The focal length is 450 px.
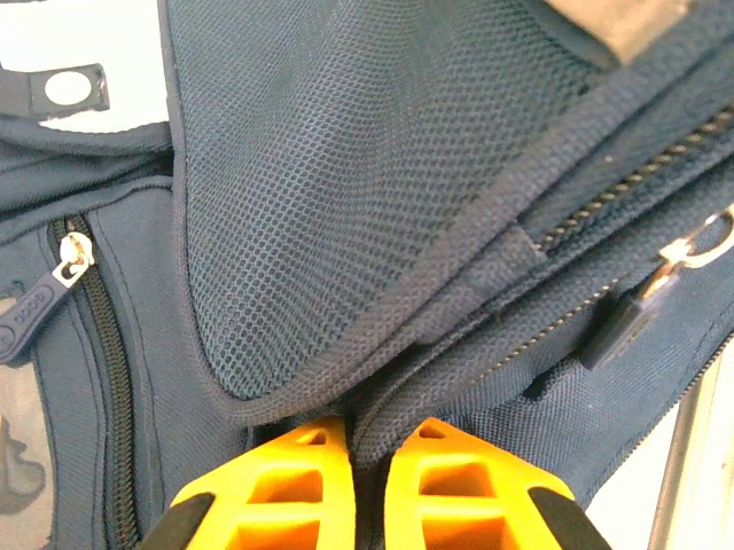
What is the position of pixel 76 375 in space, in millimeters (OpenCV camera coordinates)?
(-91, 33, 140)

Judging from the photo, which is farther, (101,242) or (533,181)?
(101,242)

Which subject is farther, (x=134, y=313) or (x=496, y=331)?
(x=134, y=313)

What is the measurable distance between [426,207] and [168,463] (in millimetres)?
112

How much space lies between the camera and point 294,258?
8.6 cm

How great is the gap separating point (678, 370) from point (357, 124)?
0.106 m

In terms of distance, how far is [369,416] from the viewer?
7.5 centimetres

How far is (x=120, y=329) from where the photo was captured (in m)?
0.141

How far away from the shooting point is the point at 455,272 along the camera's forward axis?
63mm

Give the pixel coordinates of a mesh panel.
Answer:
[344, 172]

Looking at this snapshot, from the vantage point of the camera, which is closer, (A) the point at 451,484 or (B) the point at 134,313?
(A) the point at 451,484

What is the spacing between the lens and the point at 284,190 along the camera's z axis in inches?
3.69

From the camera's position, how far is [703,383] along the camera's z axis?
23.2cm

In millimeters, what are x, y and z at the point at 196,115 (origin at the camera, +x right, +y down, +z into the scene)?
(-47, -45, 126)

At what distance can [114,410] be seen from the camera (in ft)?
0.450

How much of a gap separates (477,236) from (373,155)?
3.1cm

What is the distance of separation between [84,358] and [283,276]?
9.5cm

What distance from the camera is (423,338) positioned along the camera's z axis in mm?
70
